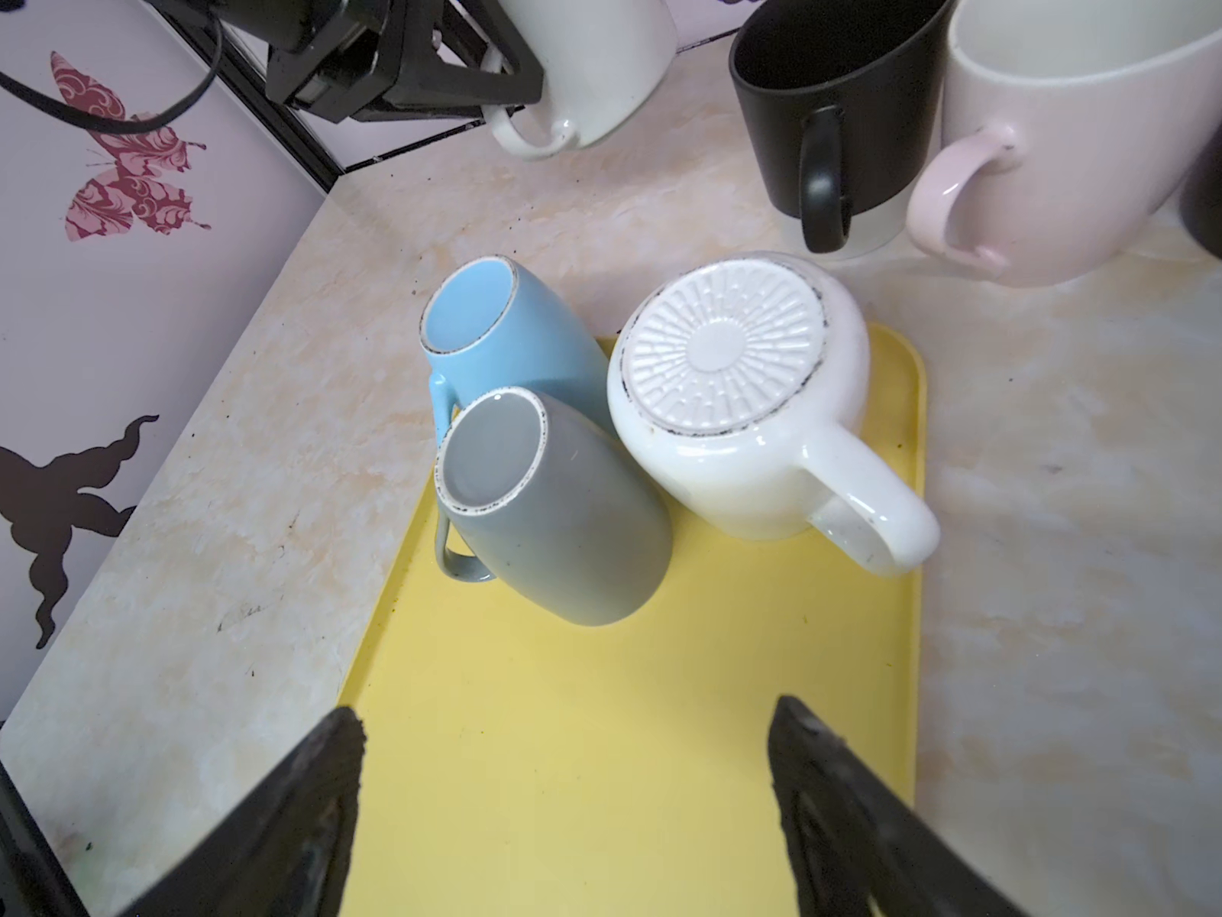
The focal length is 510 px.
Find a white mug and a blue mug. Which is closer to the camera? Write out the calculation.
White mug: at (738, 364), depth ≈ 17.9 cm
Blue mug: at (499, 329), depth ≈ 22.8 cm
Depths: 17.9 < 22.8
Closer: white mug
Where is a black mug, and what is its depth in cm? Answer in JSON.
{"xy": [835, 147], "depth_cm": 20.9}
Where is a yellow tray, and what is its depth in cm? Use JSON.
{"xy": [565, 785], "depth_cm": 22.6}
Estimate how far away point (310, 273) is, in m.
0.625
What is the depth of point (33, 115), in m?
0.529
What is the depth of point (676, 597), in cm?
24.0
